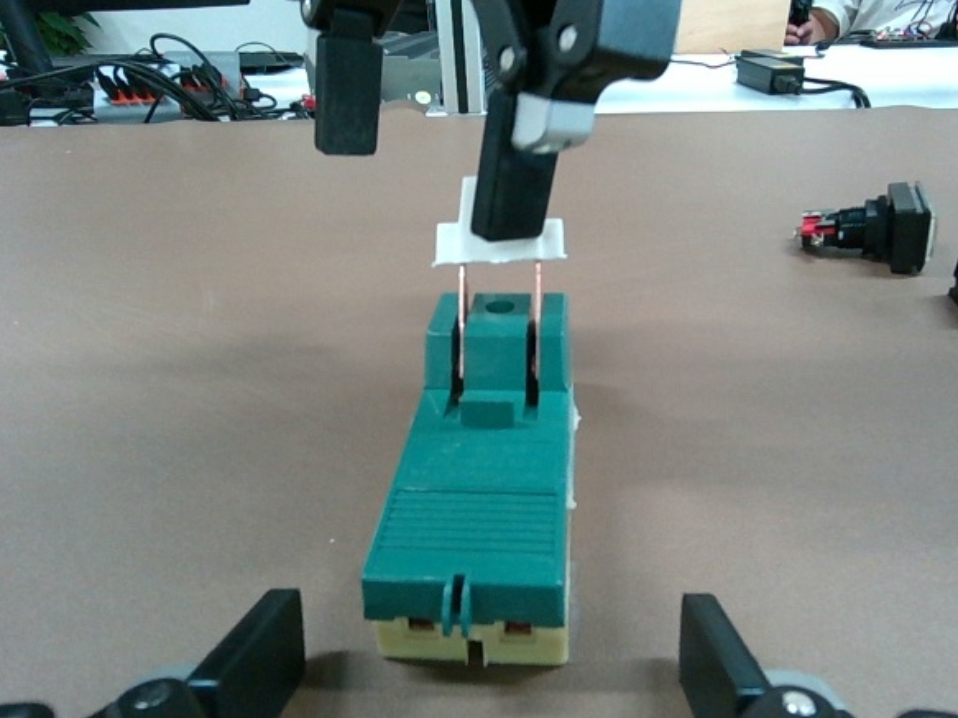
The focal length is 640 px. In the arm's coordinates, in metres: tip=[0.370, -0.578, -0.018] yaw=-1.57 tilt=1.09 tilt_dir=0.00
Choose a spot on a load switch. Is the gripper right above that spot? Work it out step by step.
Load switch: at (475, 500)
Going straight down, the gripper lands at: (491, 629)
Offset right in the image ~ -0.002 m
Offset up in the image ~ 0.008 m
Image right, in the arm's axes = (cos(yaw), sin(yaw)) = (cos(-1.57), sin(-1.57)) = (0.001, -1.000)
Image up, in the arm's axes = (-sin(yaw), cos(yaw)) = (1.000, 0.001)
Move = offset right * image right + offset up * image up = -0.002 * (0.001, -1.000) + 0.008 * (1.000, 0.001) = (0.008, 0.002) m
New position = tip + move = (0.370, -0.578) + (0.008, 0.002) = (0.378, -0.576) m
Distance to move = sqrt(0.008**2 + 0.002**2) = 0.008 m
Lined up (within 0.02 m)? 0.008 < 0.02, so yes
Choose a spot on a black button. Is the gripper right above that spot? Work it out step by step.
Black button: at (870, 230)
Going straight down, the gripper lands at: (491, 629)
Offset right in the image ~ 0.190 m
Offset up in the image ~ 0.215 m
Image right, in the arm's axes = (cos(yaw), sin(yaw)) = (cos(-1.57), sin(-1.57)) = (0.001, -1.000)
Image up, in the arm's axes = (-sin(yaw), cos(yaw)) = (1.000, 0.001)
Move = offset right * image right + offset up * image up = 0.190 * (0.001, -1.000) + 0.215 * (1.000, 0.001) = (0.215, -0.190) m
New position = tip + move = (0.370, -0.578) + (0.215, -0.190) = (0.585, -0.768) m
Distance to move = sqrt(0.215**2 + (-0.190)**2) = 0.287 m
Lined up (within 0.02 m)? 0.287 >= 0.02, so no
